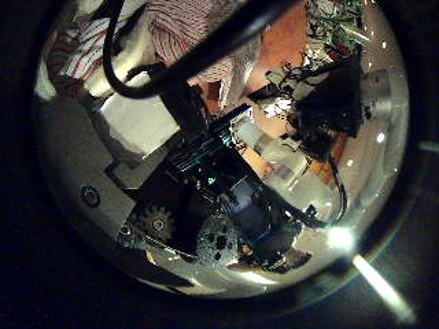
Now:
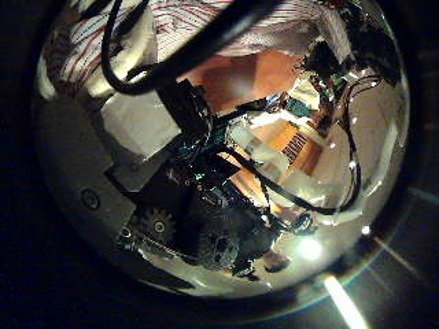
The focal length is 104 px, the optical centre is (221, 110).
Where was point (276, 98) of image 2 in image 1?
hidden
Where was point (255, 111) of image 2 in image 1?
[268, 99]
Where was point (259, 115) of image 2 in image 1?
[273, 103]
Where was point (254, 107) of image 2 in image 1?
[265, 95]
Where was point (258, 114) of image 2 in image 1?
[272, 101]
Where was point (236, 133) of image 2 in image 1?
[244, 130]
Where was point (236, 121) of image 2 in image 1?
[239, 118]
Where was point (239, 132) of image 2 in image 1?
[246, 129]
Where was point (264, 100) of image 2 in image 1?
[274, 86]
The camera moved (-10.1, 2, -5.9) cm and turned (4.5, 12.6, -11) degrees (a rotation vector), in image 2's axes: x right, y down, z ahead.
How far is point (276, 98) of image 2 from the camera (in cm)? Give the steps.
Match in image 1: hidden, so can't triangulate
Estimated depth ≈ 86.3 cm
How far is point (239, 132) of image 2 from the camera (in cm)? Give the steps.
Match in image 1: (246, 129)
Lens distortion: small
Corrected for the turn = (246, 129) rotated by (-4.5, -12.6, 11) degrees = (218, 139)
Disparity in x = 218 - 239 = -21 px
Pixels from centre = 218 - 221 = -3 px
Depth = (focal length · move right - pixels from centre · move ahead) / disparity = (104 · (-10.1) - (-3) · (-5.9)) / (-21) = (-1050.4 - 17.7) / (-21) = -1068.1 / (-21) = 50.9 cm
